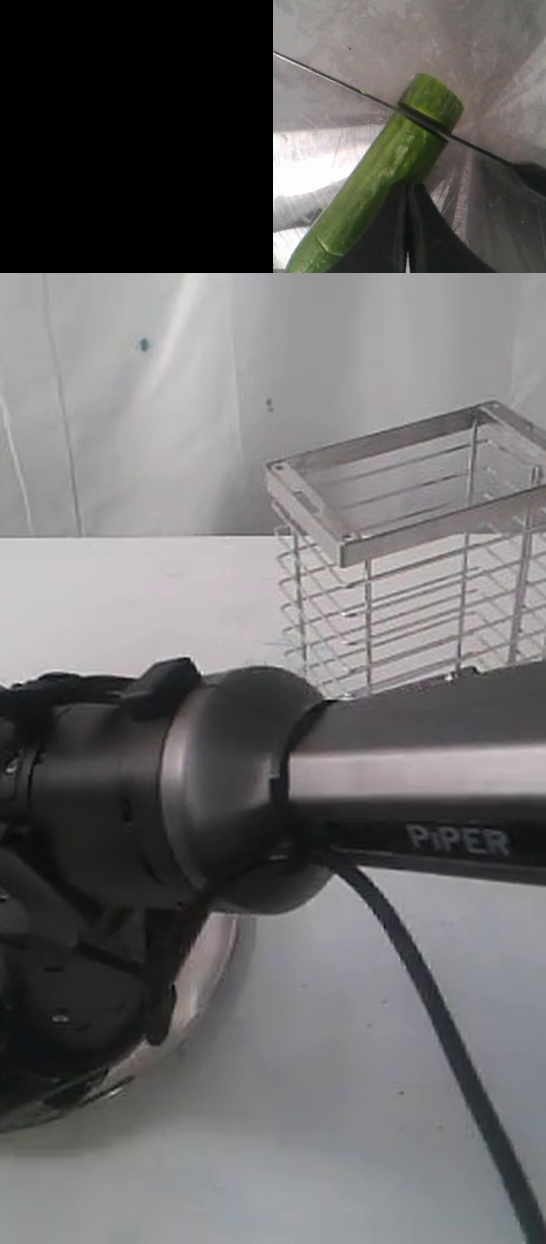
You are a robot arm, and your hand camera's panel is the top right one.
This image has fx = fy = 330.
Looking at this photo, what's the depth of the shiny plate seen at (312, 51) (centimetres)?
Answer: roughly 15 cm
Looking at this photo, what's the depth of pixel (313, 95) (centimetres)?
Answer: roughly 15 cm
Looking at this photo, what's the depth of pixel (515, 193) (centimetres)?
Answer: roughly 15 cm
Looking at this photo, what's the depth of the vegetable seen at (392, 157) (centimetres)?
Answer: roughly 12 cm
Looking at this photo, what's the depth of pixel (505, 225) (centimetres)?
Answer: roughly 15 cm
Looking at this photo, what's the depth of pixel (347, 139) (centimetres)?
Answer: roughly 15 cm
